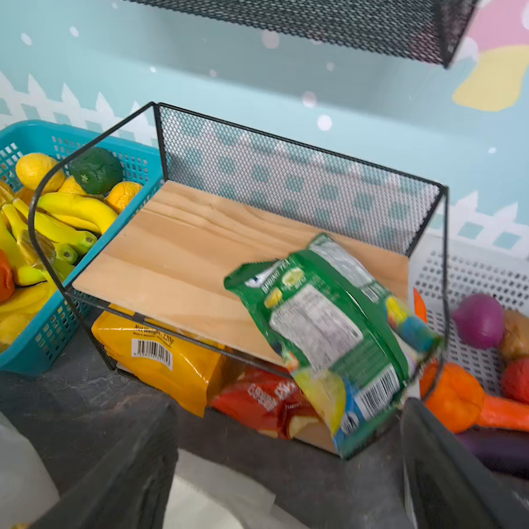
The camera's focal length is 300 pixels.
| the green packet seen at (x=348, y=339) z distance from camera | 201 mm |
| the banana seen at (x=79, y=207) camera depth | 445 mm |
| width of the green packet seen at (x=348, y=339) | 99 mm |
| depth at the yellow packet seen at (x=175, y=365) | 300 mm |
